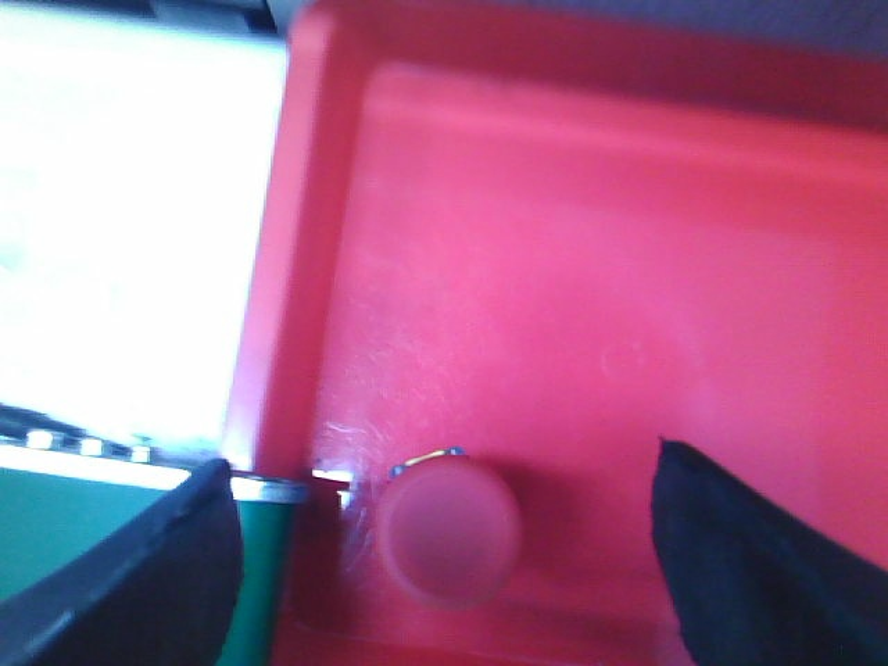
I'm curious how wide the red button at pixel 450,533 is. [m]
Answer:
0.039 meters
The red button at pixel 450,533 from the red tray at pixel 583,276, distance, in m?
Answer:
0.127 meters
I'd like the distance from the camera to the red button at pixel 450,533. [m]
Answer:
0.175 meters
